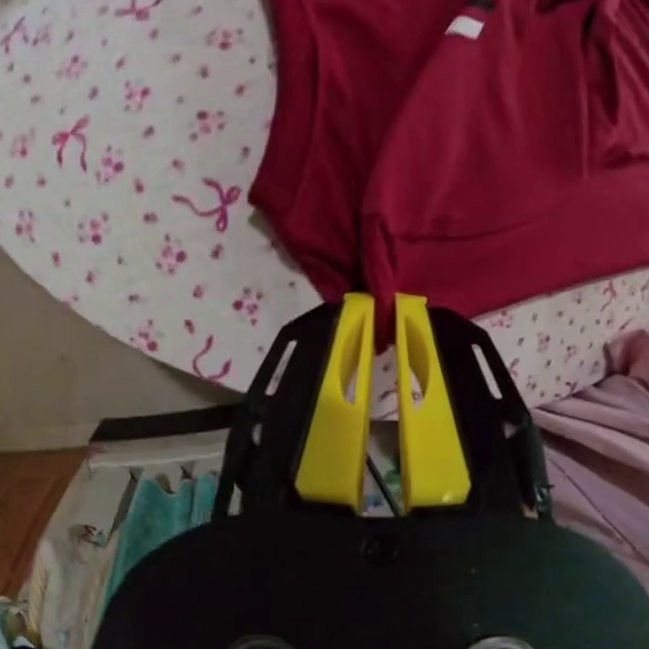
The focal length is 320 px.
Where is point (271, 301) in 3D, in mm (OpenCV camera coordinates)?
(-29, -12, 176)

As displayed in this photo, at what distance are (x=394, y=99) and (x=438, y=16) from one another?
0.263ft

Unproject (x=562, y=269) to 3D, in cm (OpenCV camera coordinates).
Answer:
(18.0, -4.1, 20.0)

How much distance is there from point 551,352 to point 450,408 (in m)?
0.23

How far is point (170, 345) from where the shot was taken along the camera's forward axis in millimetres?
171

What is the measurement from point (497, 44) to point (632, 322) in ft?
1.06

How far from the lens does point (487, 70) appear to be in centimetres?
15.4

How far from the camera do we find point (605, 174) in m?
0.19

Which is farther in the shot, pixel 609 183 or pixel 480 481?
pixel 609 183

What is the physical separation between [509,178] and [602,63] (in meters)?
0.20

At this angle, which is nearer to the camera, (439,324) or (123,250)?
(439,324)

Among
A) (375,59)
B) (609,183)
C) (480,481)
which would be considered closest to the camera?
(480,481)

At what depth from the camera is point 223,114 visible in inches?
5.78

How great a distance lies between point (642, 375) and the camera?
221 mm

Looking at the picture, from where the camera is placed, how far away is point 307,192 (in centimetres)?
15.8

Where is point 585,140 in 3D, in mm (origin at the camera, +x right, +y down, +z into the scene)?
(196, -142, 168)

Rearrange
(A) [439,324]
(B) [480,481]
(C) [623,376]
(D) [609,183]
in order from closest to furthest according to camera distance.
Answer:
1. (B) [480,481]
2. (A) [439,324]
3. (D) [609,183]
4. (C) [623,376]

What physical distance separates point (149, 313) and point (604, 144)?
0.35 m

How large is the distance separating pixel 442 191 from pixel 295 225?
0.283 feet

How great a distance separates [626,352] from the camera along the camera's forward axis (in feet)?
0.79

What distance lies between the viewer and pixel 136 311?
164 mm

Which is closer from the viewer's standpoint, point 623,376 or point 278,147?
point 278,147

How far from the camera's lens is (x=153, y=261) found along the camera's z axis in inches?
6.27
